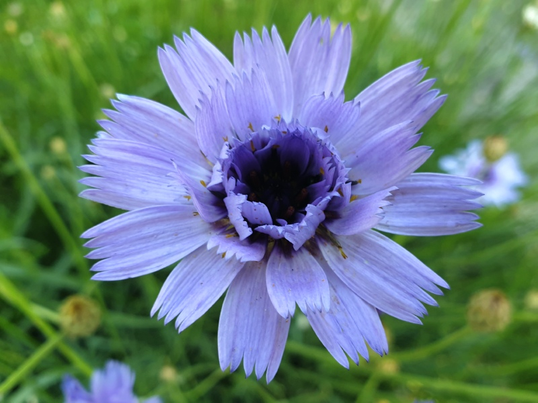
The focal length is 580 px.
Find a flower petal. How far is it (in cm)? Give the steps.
Position in the image: (145, 240)
Edge pixels: (87, 256), (210, 225)
Size in the image = √((210 - 87)² + (256 - 225)²) = 127 px
Physical size ≈ 1.4 cm
Depth = focal length × physical size / size in the image = 580 × 1.4 / 127 = 6.4 cm
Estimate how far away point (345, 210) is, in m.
0.069
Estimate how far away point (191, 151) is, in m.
0.072
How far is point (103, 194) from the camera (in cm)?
6.5
